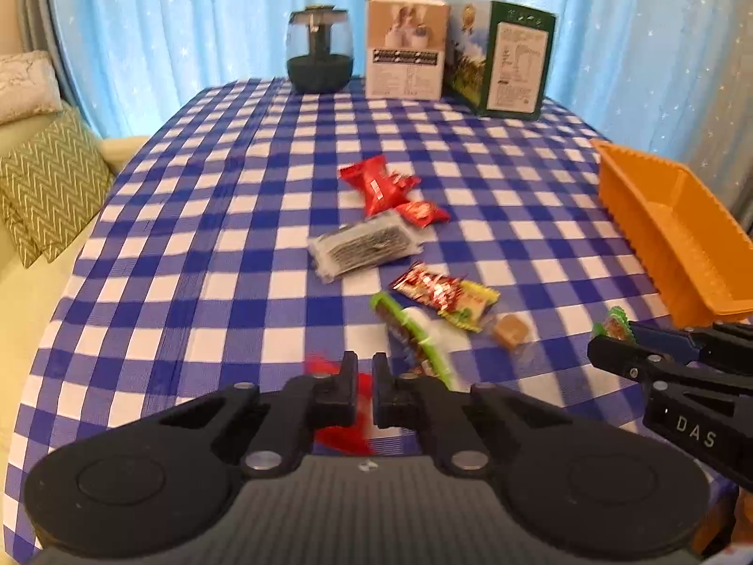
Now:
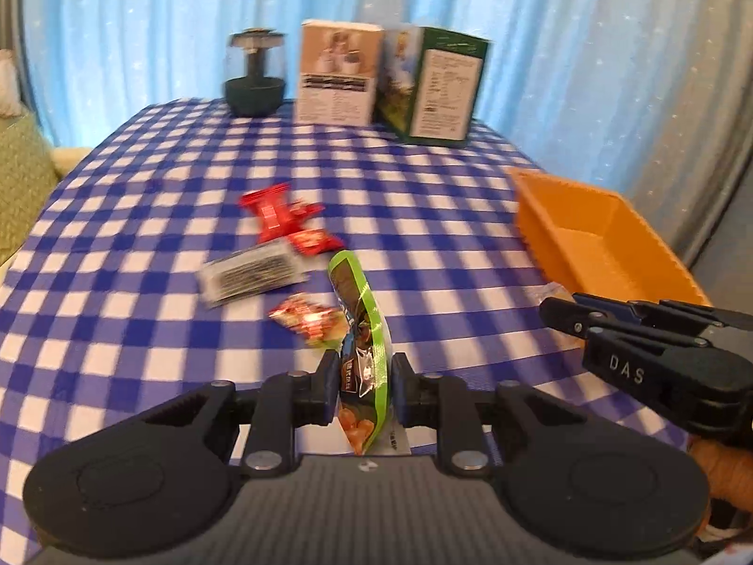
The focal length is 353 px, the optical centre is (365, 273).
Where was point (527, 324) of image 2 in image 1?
[624, 291]
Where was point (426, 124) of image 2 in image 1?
[500, 97]
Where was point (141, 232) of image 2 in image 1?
[230, 211]
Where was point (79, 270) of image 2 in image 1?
[166, 253]
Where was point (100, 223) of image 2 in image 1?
[179, 203]
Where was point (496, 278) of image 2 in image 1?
[591, 247]
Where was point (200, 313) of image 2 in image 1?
[316, 289]
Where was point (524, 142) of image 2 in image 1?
[584, 113]
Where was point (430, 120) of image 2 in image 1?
[504, 92]
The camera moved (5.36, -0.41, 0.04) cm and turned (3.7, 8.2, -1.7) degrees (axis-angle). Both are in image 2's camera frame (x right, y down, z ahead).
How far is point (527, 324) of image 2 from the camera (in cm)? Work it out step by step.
Same point in image 1: (624, 291)
Lens distortion: too large to triangulate
Depth ≈ 29.3 cm
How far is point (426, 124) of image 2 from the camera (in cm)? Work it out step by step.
Same point in image 1: (500, 97)
Lens distortion: too large to triangulate
Depth ≈ 53.6 cm
